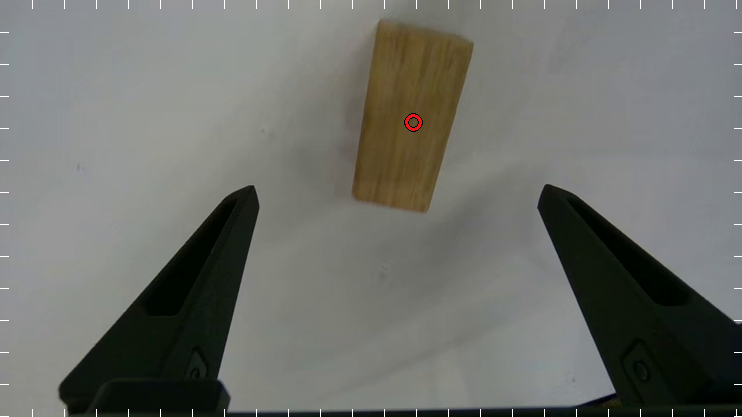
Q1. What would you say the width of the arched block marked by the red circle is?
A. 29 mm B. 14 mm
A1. A

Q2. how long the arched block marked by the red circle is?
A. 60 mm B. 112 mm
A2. A

